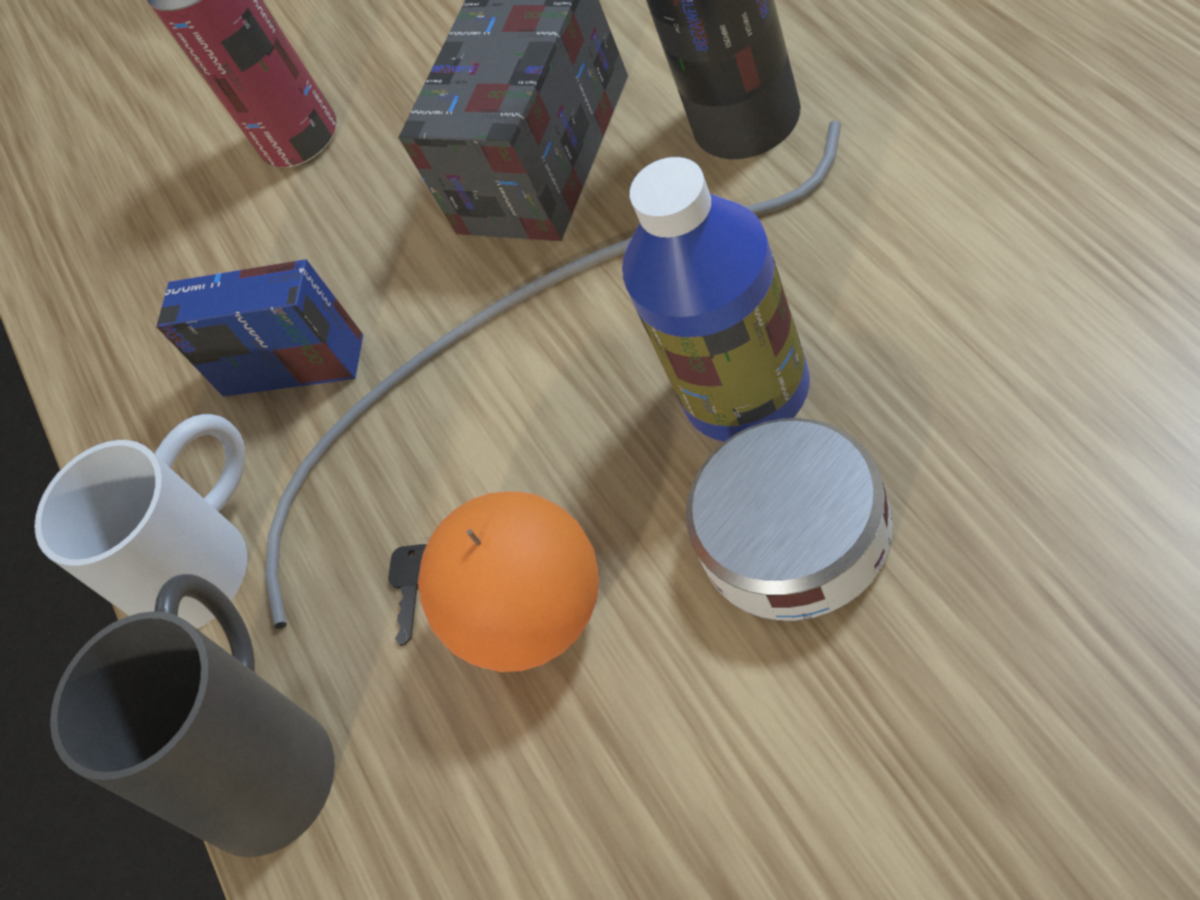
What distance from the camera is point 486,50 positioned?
0.724 m

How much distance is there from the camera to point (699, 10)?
655 millimetres

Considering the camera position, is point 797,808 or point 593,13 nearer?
point 797,808

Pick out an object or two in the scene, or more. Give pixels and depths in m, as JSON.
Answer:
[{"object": "mug", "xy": [227, 745], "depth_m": 0.549}, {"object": "key", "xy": [407, 584], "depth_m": 0.660}]

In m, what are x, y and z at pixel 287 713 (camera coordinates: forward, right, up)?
(0.595, -0.134, -0.113)

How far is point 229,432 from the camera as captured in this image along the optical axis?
0.685m

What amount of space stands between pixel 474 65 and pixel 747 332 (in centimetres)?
24.0

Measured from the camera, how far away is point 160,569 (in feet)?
2.121

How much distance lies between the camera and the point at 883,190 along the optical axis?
699mm

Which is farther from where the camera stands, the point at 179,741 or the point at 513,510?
the point at 513,510

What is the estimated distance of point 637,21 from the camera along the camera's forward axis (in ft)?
2.694

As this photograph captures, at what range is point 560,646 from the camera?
0.586 m

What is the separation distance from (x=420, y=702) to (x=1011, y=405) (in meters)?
0.296

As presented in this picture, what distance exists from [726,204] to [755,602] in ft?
0.542

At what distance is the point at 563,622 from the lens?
57.7 centimetres

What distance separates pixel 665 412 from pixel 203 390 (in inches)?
10.73

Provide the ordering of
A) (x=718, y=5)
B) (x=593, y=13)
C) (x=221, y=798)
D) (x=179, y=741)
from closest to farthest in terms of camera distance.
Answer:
(x=179, y=741) → (x=221, y=798) → (x=718, y=5) → (x=593, y=13)

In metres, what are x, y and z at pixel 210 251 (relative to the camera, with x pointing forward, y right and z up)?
(0.830, -0.233, 0.119)
